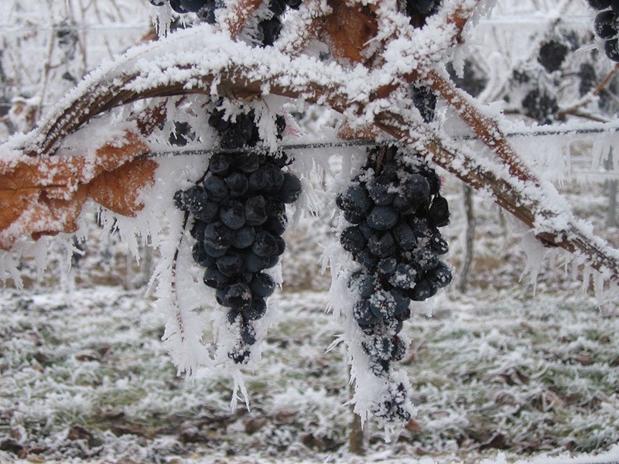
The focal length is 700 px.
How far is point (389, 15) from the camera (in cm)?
40.2
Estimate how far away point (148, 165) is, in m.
0.434
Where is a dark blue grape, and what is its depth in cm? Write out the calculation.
Location: (412, 194)
Endpoints: (399, 211), (425, 178)
Apparent size = √((425 - 399)² + (211 - 178)²) = 42 px
Physical size ≈ 2.5 cm
Distance = focal length × physical size / apparent size = 700 × 2.5 / 42 = 41.7 cm
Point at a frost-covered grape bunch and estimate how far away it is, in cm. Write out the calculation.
Location: (394, 256)
Endpoints: (384, 418), (396, 149)
Apparent size = √((396 - 384)² + (418 - 149)²) = 269 px
Physical size ≈ 16.8 cm
Distance = focal length × physical size / apparent size = 700 × 16.8 / 269 = 43.7 cm
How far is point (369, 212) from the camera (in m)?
0.435
